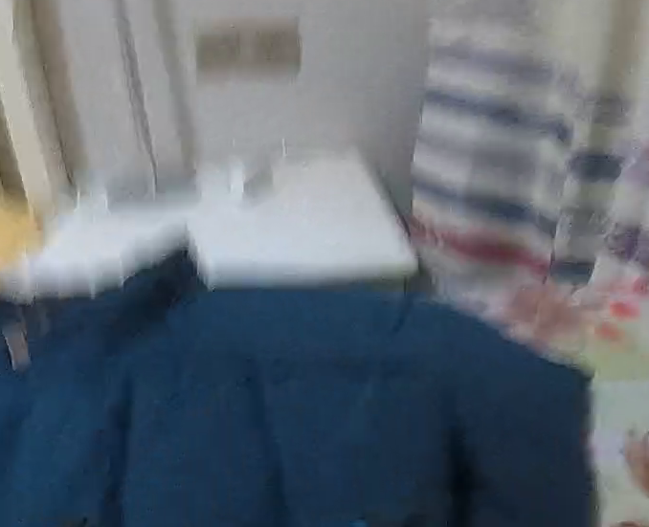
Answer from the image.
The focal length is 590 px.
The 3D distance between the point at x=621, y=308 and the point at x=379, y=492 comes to 23.7 cm.
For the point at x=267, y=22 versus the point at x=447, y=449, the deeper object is the point at x=267, y=22.
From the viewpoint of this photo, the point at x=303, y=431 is 21.9 cm away.
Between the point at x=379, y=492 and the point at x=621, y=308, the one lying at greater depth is the point at x=621, y=308.
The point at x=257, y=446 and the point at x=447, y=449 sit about 7.2 cm from each other.
